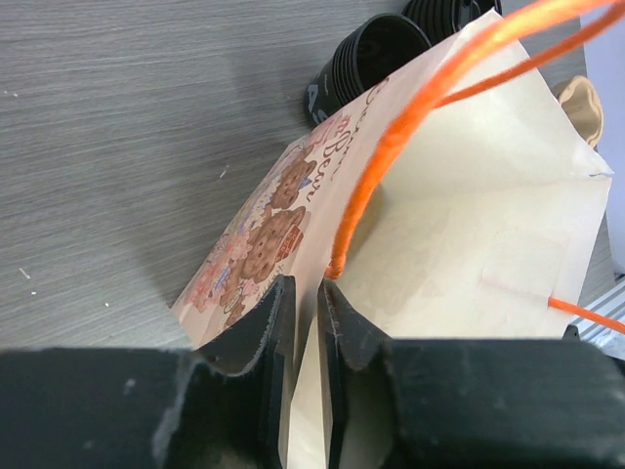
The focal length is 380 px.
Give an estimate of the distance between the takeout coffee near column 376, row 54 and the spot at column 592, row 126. About 16.3 in, straight-line.
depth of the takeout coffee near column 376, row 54 Its depth is about 14.4 in.
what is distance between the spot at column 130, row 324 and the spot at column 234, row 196 My estimate is 6.1 in.
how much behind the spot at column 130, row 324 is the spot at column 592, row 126 The spot at column 592, row 126 is 8.8 in farther back.
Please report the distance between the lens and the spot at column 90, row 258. I'd say 13.1 in.
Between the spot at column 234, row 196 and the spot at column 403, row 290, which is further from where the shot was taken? The spot at column 234, row 196 is farther.
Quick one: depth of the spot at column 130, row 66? Close to 13.5 in.
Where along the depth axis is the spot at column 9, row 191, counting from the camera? Looks like 12.0 in.
